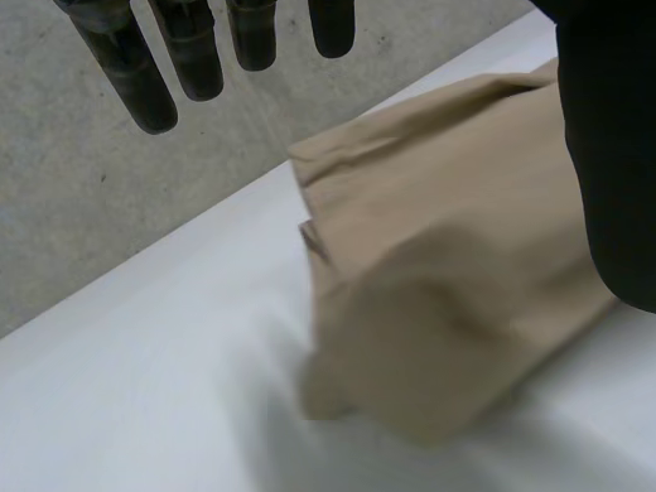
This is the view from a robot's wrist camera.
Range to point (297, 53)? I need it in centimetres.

Roughly 66.4 cm

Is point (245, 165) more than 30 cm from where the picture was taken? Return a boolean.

True

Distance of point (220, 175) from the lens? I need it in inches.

Roughly 26.0 in

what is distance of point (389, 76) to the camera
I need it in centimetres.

Roughly 72.2 cm

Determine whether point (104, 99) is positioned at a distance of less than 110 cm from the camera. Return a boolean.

True

